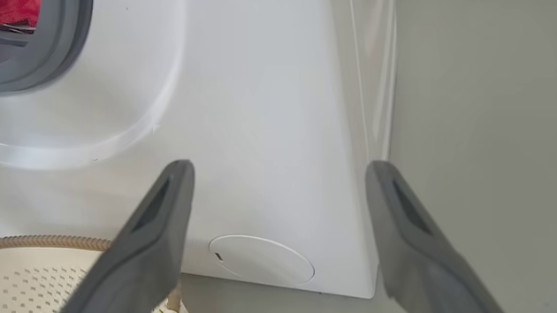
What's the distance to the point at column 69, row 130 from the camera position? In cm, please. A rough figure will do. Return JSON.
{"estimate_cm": 35}
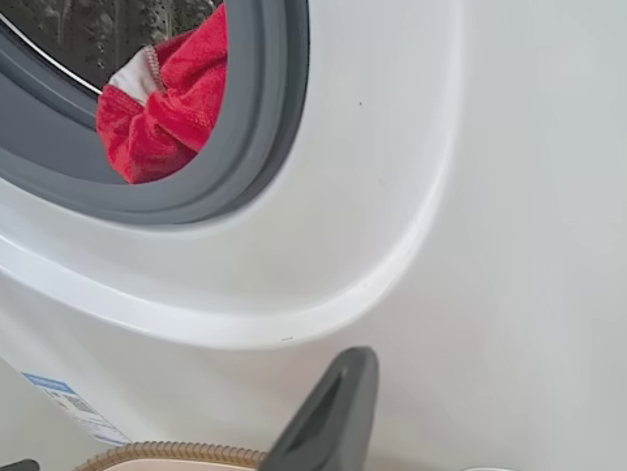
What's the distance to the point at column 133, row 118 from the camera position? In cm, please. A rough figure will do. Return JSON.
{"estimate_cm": 34}
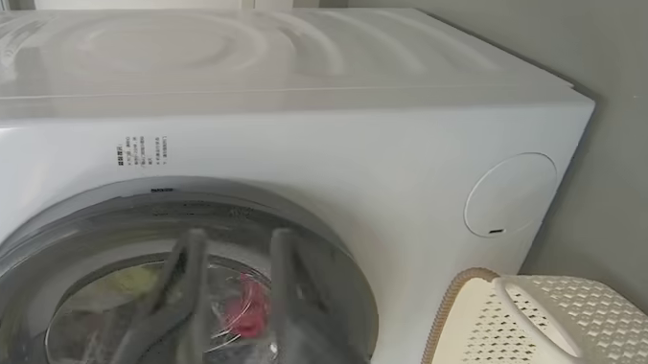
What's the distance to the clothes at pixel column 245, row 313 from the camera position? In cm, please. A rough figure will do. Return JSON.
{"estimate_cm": 63}
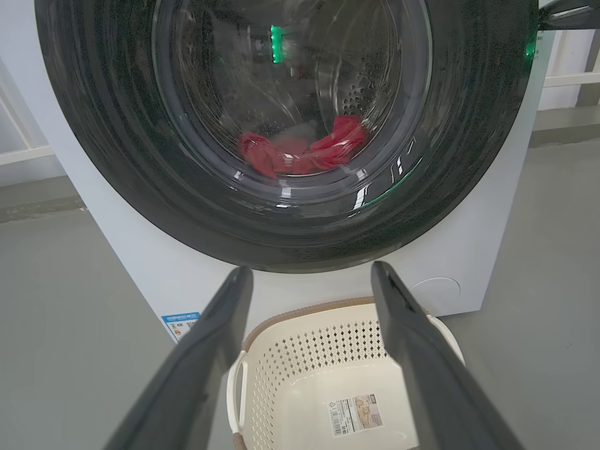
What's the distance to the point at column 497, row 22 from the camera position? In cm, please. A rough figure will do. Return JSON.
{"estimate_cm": 25}
